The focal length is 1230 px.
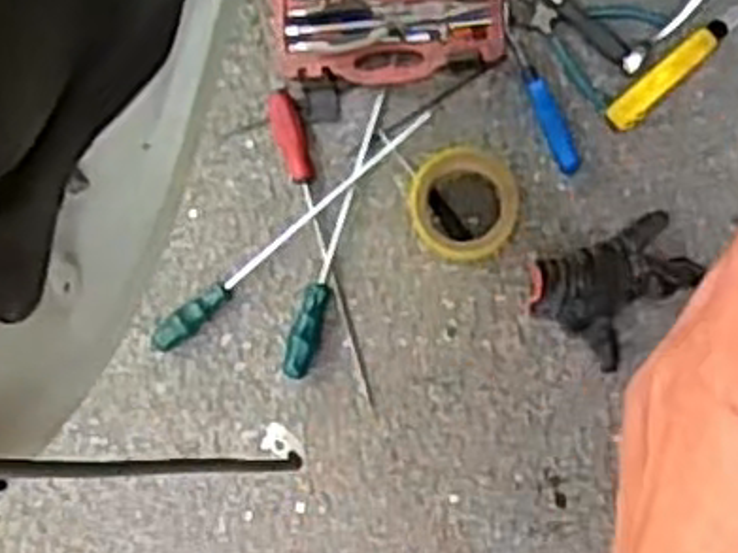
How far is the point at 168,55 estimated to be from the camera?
86.6cm

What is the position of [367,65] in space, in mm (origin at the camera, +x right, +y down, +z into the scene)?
(1, -211, 1258)

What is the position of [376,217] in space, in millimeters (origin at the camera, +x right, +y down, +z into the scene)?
(10, -59, 1270)

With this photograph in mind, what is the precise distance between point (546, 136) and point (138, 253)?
0.510 meters

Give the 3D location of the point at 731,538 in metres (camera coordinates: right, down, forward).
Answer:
(0.084, 0.061, 0.274)

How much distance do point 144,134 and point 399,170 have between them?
1.442ft

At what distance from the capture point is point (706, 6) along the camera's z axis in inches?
47.82

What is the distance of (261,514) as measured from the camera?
4.158ft

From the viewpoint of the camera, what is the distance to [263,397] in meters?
1.278

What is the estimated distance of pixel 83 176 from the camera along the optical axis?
818 mm

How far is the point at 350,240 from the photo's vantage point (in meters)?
1.275

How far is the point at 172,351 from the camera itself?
128.4 centimetres

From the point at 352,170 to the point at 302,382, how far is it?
0.222 meters

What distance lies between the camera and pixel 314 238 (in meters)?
1.269

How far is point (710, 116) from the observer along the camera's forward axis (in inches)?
47.76

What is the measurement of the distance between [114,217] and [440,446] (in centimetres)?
51.9
